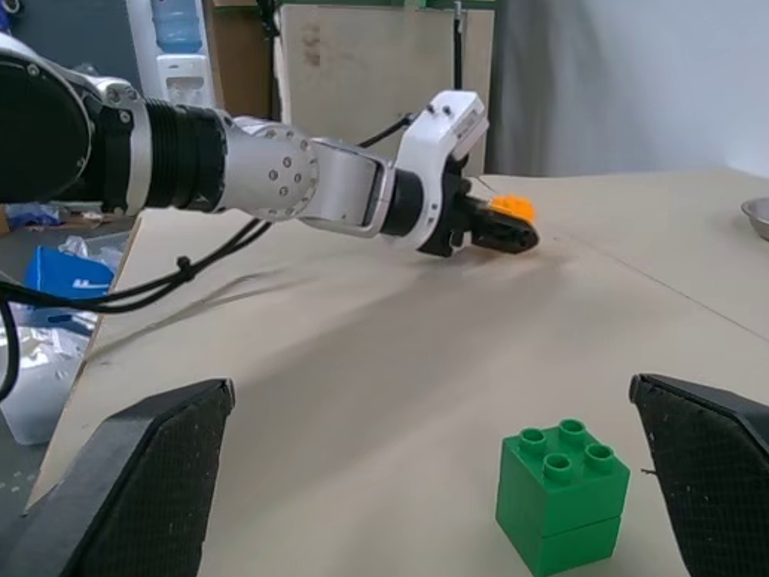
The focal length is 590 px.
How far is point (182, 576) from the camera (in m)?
0.078
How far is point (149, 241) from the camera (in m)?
0.506
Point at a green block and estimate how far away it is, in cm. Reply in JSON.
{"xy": [562, 484], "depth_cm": 19.5}
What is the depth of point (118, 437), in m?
0.073
